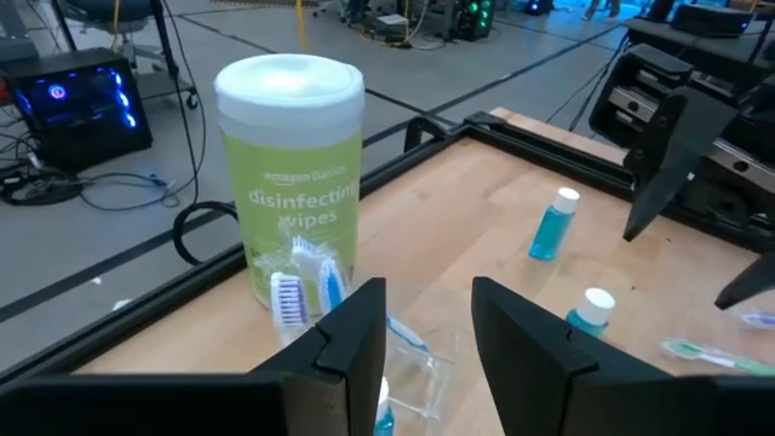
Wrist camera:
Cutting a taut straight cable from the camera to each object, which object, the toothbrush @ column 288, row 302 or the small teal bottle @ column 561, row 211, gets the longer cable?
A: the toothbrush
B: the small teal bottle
B

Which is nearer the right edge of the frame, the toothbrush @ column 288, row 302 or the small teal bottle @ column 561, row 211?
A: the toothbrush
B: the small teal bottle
B

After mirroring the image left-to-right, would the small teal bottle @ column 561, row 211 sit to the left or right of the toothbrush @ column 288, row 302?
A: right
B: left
B

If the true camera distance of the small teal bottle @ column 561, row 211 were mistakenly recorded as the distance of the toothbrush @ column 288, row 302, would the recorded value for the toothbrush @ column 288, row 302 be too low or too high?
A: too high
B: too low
A

